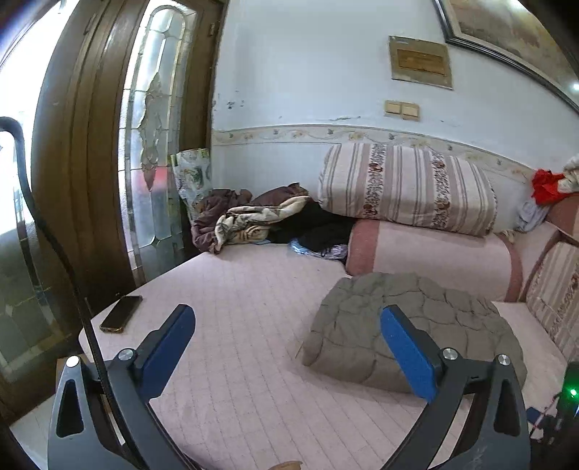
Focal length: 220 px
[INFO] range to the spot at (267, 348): 42.5cm
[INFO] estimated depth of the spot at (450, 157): 72.8cm
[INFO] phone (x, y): (121, 318)
